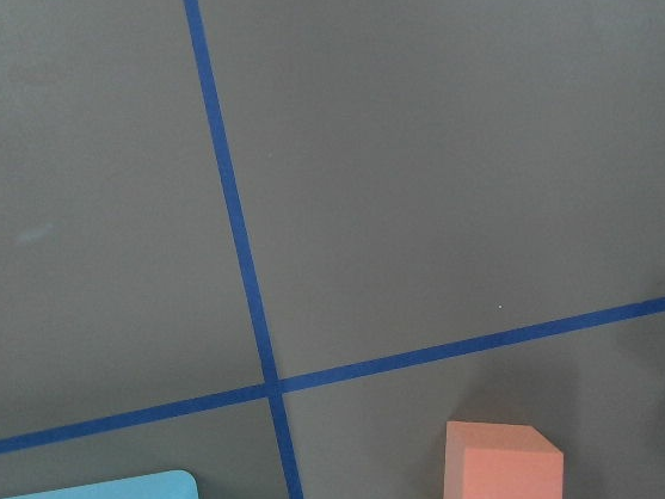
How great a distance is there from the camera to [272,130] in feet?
1.265

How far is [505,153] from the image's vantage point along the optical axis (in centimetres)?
38.4

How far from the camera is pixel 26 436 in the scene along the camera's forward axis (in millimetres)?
383

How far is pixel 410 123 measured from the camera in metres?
0.385

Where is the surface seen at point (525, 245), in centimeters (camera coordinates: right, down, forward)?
(13.5, -0.3, 38.3)

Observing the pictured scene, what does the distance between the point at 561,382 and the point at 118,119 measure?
0.356 meters

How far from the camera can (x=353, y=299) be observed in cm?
38.3

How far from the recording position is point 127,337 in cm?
38.2

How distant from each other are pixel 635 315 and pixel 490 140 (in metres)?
0.160

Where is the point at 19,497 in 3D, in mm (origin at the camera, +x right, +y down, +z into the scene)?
(-208, 165, 372)

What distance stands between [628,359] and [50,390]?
1.313 ft

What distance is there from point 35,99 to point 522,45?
1.111 feet

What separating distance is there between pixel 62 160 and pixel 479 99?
0.290 metres

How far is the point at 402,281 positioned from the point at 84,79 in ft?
0.850

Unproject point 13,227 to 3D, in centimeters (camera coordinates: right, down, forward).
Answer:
(-21.8, -1.5, 38.6)

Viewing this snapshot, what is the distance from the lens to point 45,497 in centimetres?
36.2

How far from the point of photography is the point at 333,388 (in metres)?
0.382

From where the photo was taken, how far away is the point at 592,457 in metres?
0.379
